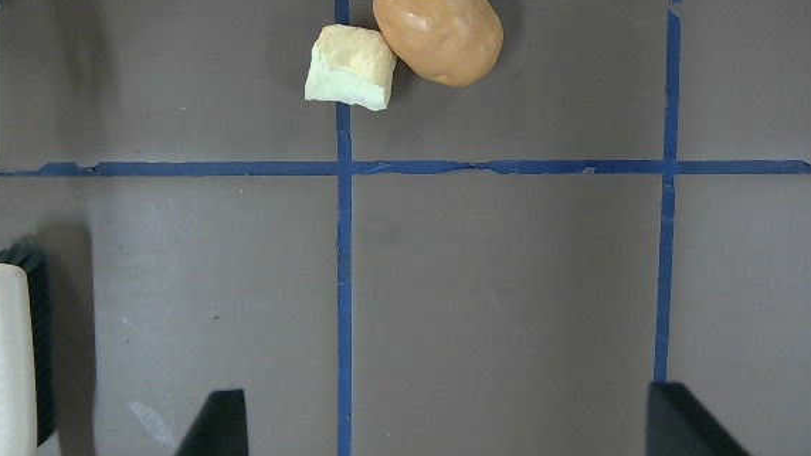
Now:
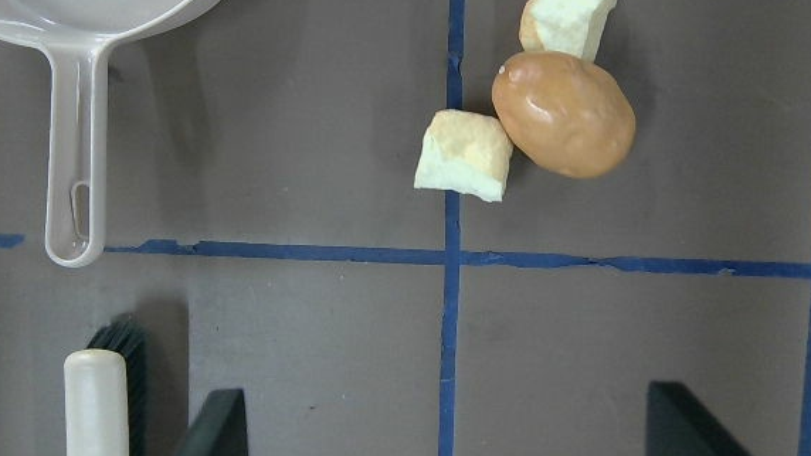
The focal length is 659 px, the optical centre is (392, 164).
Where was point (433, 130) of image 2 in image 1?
[320, 43]
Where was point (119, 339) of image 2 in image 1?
[20, 257]
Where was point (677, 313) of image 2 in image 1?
[548, 210]
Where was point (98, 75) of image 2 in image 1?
out of view
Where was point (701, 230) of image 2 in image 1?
[566, 134]
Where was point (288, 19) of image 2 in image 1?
out of view
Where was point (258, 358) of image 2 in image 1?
[162, 273]
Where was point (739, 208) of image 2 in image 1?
[598, 114]
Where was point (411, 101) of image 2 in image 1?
[301, 21]
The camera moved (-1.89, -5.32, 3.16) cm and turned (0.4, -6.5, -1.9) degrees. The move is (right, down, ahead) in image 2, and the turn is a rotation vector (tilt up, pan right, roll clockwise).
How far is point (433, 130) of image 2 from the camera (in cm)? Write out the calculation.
Match in image 1: (320, 43)
Lens distortion: small
Corrected for the turn = (320, 43) rotated by (-0.4, 6.5, 1.9) degrees = (399, 47)
Disparity in y = 47 − 130 = -83 px
Pixels from centre = 47 − 164 = -117 px
Depth = (focal length × move down − pixels from centre × move ahead) / disparity = (659 × (-5.32) − (-117) × 3.16) / (-83) = (-3505.88 − (-369.72)) / (-83) = -3136.16 / (-83) = 37.8 cm
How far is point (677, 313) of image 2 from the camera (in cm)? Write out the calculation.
Match in image 1: (548, 210)
Lens distortion: small
Corrected for the turn = (548, 210) rotated by (-0.4, 6.5, 1.9) degrees = (628, 223)
Disparity in y = 223 − 313 = -90 px
Pixels from centre = 223 − 164 = 59 px
Depth = (focal length × move down − pixels from centre × move ahead) / disparity = (659 × (-5.32) − 59 × 3.16) / (-90) = (-3505.88 − 186.44) / (-90) = -3692.32 / (-90) = 41.0 cm
